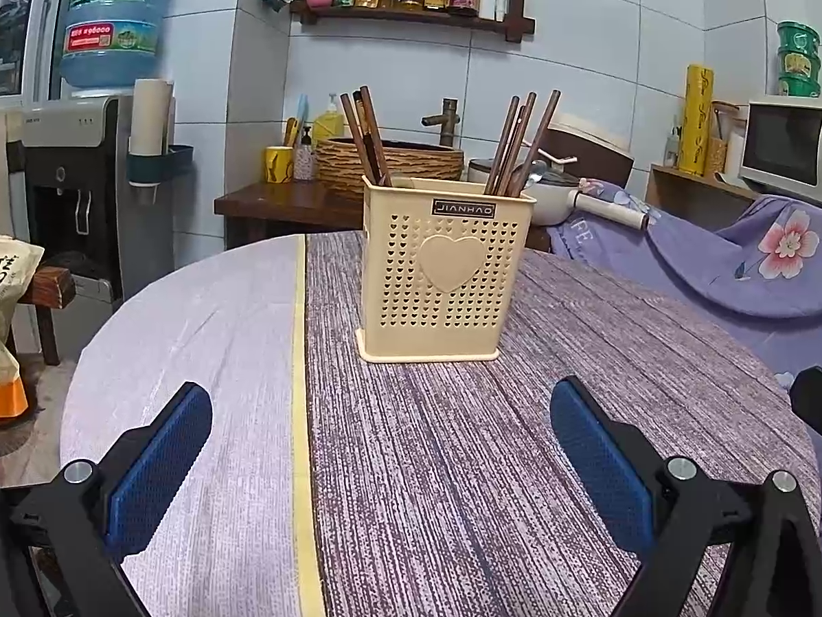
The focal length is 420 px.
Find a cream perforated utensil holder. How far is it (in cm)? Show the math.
Pixel: (442, 249)
Endpoints: (361, 268), (514, 276)
Size in pixels = sqrt((514 - 361)^2 + (276 - 268)^2) = 153 px
Physical size: about 13.3 cm
Distance = focal length * physical size / size in pixels = 420 * 13.3 / 153 = 36.5 cm
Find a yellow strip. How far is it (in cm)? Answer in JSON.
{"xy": [316, 609], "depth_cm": 14.4}
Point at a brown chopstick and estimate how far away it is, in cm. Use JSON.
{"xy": [511, 116], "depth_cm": 39.6}
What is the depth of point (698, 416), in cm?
28.8
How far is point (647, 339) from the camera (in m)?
0.434
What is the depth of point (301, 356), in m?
0.361
